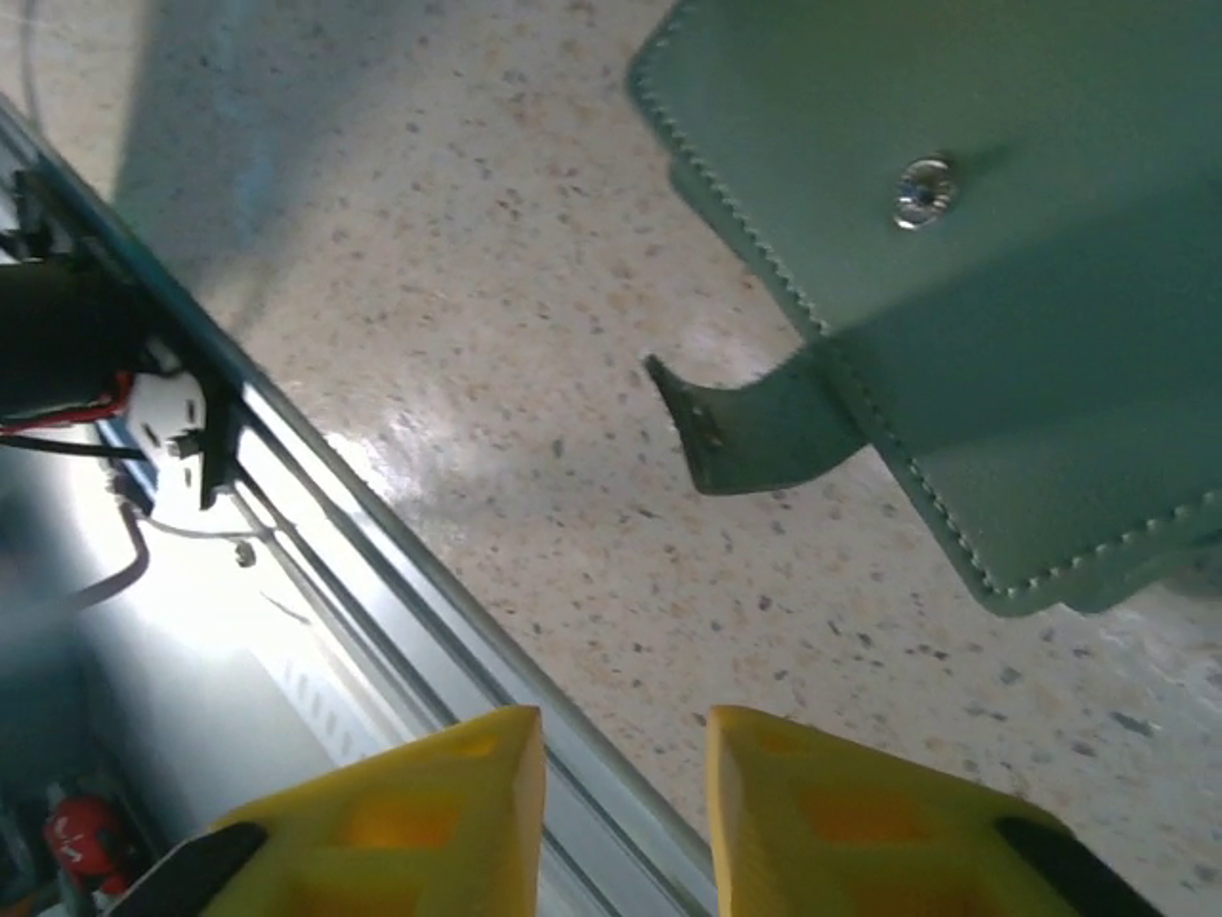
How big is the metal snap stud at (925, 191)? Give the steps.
Real size ≈ 1.0 cm
Endpoints: (922, 225), (930, 157)
Size in the image = √((930 − 922)² + (225 − 157)²) = 68 px
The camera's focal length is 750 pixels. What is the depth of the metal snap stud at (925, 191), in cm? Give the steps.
Depth = focal length × real size / size in the image = 750 × 1.0 / 68 = 11.0 cm
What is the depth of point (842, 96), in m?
0.117
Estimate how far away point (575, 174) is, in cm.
16.0
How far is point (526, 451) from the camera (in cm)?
19.1
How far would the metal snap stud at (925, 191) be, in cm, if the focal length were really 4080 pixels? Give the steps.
Depth = focal length × real size / size in the image = 4080 × 1.0 / 68 = 60.0 cm
